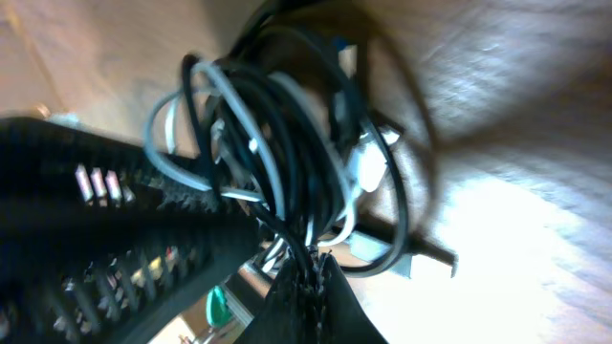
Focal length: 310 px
Prompt: Say the depth of point (309,228).
A: 0.18 meters B: 0.11 meters C: 0.28 meters
Response: B

Prompt: How far is it from point (55,22) over to point (509,288)?
A: 1.11 meters B: 0.51 meters
Response: B

Prompt: Compare point (539,250) with point (55,22): which one is closer to the camera?
A: point (55,22) B: point (539,250)
Response: B

Prompt: Which is at less depth: point (609,211) or point (374,178)?
A: point (609,211) B: point (374,178)
Response: A

